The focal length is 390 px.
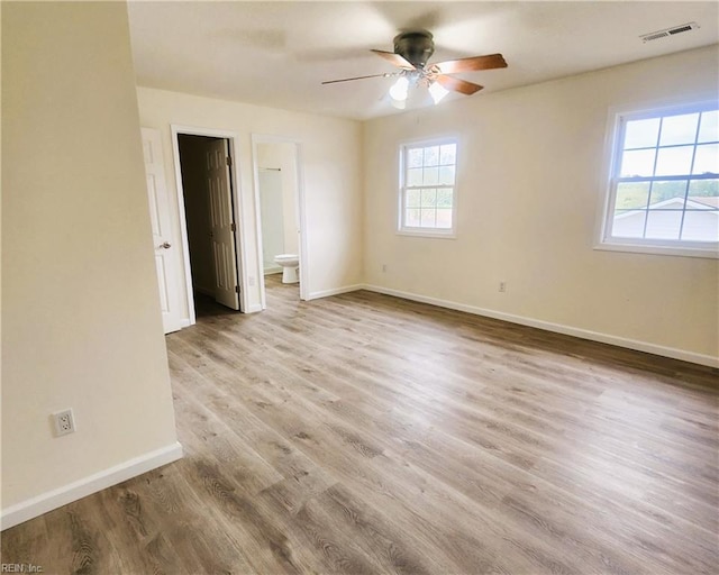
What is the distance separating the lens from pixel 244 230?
4.72m

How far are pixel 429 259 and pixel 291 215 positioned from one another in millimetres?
3322

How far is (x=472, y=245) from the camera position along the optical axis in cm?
467

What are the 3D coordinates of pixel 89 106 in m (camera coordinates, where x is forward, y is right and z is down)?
(1.63, -1.15, -0.77)

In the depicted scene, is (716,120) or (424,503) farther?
(716,120)

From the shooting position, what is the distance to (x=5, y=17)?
1.43 metres

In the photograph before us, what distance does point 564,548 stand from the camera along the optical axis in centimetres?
155

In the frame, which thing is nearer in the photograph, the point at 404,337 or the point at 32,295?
the point at 32,295

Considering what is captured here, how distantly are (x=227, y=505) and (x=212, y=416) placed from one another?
0.85m

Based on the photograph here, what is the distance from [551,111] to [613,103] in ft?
1.79

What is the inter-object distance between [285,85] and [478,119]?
2152mm

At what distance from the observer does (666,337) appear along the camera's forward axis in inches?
134

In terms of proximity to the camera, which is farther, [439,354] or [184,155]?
[184,155]

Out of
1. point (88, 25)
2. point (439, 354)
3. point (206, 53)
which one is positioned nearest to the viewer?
point (88, 25)

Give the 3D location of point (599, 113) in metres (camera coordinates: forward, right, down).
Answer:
(3.50, 2.18, -1.58)

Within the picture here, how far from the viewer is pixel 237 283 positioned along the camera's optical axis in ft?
16.1

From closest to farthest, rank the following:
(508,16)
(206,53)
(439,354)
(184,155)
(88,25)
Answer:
(88,25) → (508,16) → (206,53) → (439,354) → (184,155)

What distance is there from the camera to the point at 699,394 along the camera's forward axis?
2.77 meters

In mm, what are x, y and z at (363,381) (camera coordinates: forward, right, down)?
(3012, 31, 734)

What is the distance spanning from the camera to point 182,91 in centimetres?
394

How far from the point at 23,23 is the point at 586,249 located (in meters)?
4.24

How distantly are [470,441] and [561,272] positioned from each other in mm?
2482

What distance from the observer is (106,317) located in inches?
70.5
